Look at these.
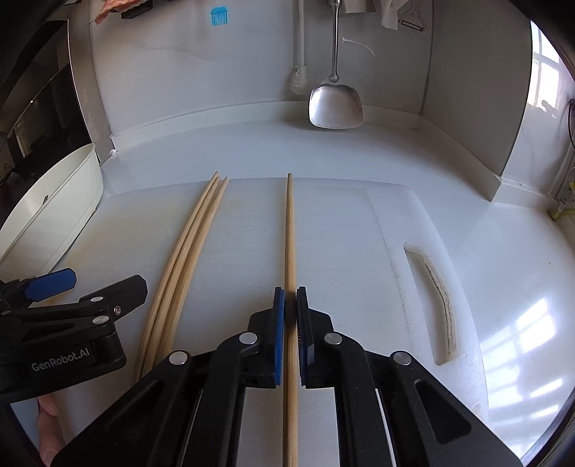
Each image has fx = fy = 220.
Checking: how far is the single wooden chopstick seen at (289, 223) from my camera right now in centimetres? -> 17.1 cm
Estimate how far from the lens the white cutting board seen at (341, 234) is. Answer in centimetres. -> 16.9 cm
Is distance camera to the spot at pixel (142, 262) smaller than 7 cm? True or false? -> false
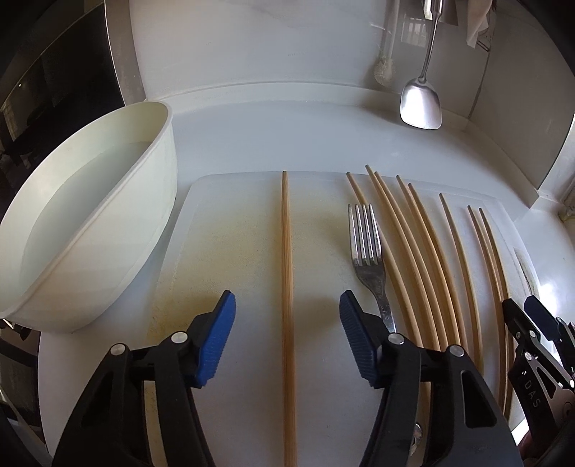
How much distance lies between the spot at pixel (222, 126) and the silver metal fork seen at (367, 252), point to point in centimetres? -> 27.2 cm
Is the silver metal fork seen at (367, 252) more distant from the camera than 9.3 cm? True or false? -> true
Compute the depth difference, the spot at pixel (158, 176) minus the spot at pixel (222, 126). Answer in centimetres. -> -15.3 cm
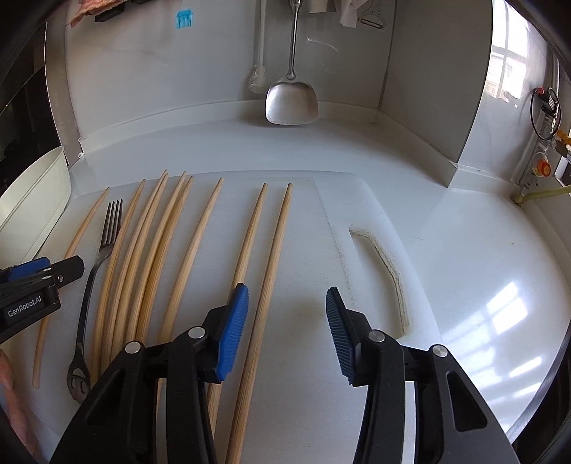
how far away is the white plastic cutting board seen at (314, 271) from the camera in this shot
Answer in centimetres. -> 14.7 cm
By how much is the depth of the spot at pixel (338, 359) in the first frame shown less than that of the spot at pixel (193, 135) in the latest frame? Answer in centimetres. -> 26.4 cm
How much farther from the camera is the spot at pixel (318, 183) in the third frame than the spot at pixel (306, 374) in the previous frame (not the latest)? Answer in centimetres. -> 11.6 cm
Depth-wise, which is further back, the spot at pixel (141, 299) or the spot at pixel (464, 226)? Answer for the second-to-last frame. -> the spot at pixel (464, 226)
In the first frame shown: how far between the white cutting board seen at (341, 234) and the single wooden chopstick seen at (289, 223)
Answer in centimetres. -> 4.2 cm
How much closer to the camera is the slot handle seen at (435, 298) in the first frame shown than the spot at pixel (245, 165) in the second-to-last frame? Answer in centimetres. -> 9.0 cm
